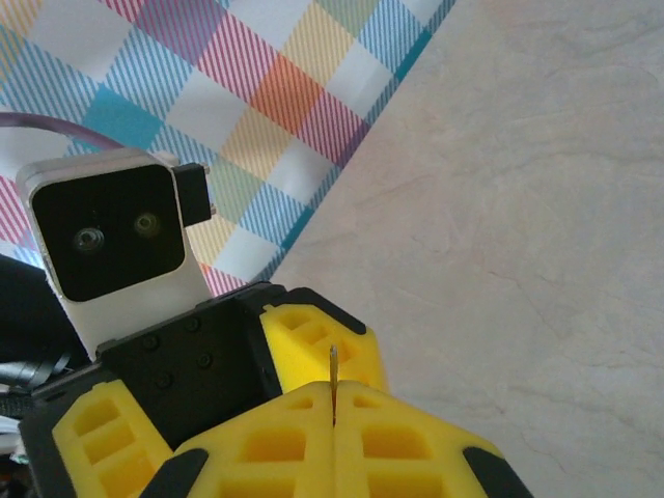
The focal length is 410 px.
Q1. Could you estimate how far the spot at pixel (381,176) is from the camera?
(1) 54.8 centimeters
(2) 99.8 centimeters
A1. (1) 54.8 centimeters

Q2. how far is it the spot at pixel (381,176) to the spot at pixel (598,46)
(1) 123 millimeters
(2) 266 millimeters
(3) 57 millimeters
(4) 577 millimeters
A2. (2) 266 millimeters

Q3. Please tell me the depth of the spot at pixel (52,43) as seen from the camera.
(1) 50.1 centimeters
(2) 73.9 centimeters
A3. (1) 50.1 centimeters

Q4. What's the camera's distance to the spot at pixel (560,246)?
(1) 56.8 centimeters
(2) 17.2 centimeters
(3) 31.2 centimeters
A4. (3) 31.2 centimeters

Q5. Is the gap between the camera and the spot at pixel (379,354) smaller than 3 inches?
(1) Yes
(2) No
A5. (2) No

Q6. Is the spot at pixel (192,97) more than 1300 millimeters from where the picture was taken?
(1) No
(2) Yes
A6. (1) No

